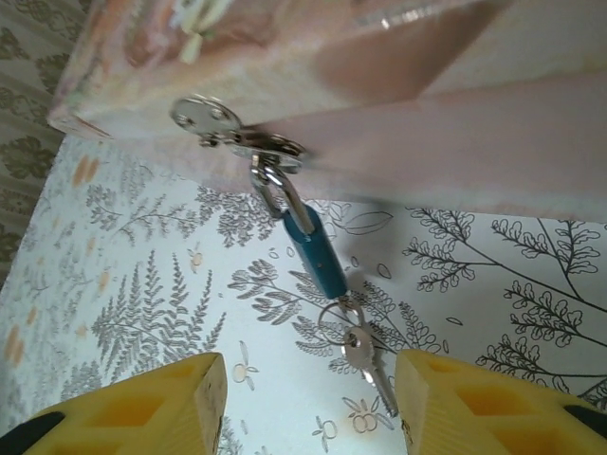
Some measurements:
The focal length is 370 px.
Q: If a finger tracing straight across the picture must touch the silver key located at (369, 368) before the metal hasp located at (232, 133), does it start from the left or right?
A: right
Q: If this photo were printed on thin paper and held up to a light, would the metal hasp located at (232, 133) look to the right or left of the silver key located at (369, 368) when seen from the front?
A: left
